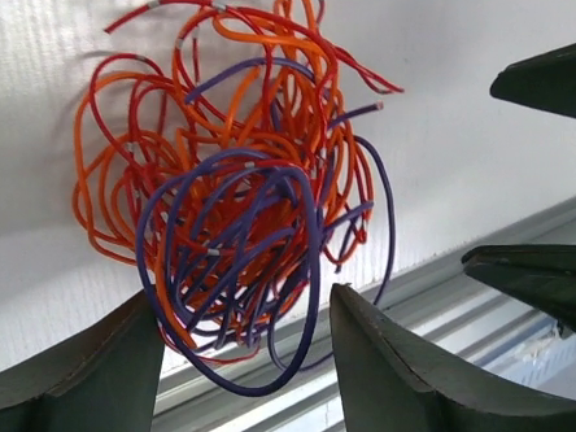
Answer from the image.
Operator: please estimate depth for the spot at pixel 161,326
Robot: 13.3 centimetres
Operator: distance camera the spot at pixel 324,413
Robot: 26.6 centimetres
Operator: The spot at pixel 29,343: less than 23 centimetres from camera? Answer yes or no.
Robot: Yes
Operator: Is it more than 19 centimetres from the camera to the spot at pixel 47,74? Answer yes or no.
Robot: No
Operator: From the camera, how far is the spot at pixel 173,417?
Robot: 20.6 centimetres
